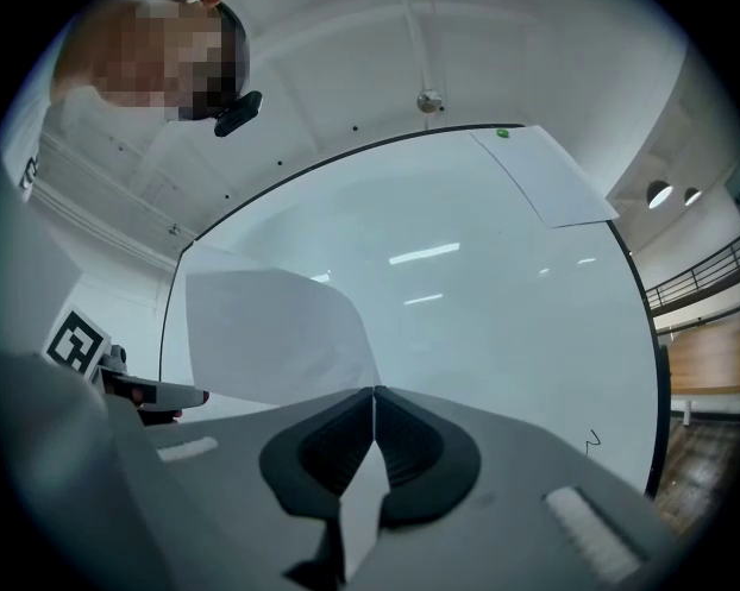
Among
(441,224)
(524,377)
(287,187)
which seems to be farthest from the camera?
(287,187)

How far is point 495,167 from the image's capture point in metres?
0.240

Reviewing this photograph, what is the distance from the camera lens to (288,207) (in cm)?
34.6

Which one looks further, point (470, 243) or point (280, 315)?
point (280, 315)

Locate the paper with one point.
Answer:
(275, 333)

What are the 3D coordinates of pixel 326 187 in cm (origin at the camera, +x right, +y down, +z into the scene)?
(-9.0, -22.1, 33.1)

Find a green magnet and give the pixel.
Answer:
(505, 132)

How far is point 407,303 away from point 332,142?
2628 millimetres

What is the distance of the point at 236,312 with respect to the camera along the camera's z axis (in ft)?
0.956

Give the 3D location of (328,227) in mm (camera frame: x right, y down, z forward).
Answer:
(-70, -115, 290)

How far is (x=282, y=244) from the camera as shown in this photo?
312 mm

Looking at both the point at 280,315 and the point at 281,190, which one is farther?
the point at 281,190

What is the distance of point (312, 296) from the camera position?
25.0cm

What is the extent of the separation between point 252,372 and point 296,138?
104.15 inches

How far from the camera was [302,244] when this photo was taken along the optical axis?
0.296 m

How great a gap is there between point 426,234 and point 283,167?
9.112ft

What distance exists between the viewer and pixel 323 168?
0.362 meters

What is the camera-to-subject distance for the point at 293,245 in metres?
0.302

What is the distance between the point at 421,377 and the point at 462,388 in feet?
0.151
